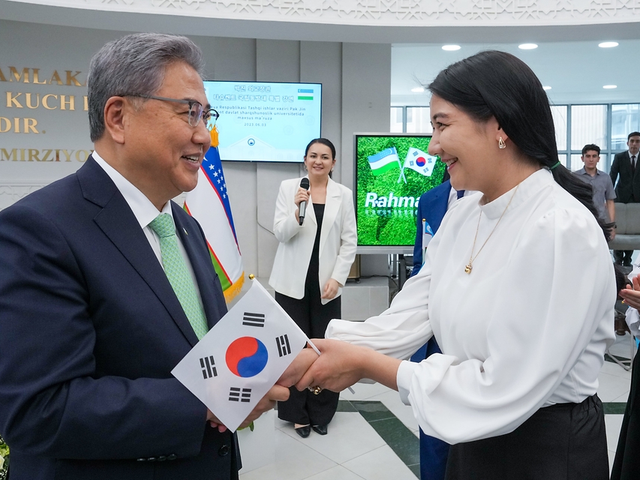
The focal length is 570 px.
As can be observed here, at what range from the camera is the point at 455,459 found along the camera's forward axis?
62.1 inches

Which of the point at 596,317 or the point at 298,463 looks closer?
the point at 596,317

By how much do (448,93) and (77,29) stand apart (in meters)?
5.99

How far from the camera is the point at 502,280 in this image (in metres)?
1.29

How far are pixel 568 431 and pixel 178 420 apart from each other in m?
0.92

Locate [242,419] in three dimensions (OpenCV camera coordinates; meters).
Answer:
(-0.17, 0.39, 1.23)

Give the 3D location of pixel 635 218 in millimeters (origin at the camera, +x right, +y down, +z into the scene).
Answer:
(5386, -365, 9705)

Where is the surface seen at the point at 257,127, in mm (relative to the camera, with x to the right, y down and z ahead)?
(-740, -1341, 6739)

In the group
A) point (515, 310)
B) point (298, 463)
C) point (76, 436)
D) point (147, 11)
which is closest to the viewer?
point (76, 436)

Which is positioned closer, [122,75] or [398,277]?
[122,75]

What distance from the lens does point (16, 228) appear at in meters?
1.04

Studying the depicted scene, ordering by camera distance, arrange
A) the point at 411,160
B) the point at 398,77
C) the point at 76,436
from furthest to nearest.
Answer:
the point at 398,77 > the point at 411,160 > the point at 76,436

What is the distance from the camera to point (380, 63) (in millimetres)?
6902

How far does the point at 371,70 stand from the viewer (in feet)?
22.6

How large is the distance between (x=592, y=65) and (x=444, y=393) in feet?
38.9

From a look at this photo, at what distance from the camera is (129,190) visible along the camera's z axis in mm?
1273

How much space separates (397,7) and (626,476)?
4.77 meters

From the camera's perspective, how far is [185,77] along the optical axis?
1.29 metres

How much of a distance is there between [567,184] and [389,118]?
5794 millimetres

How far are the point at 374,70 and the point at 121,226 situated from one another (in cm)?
615

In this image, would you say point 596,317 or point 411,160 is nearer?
point 596,317

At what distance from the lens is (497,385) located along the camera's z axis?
49.0 inches

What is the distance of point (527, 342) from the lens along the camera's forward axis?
1234 millimetres
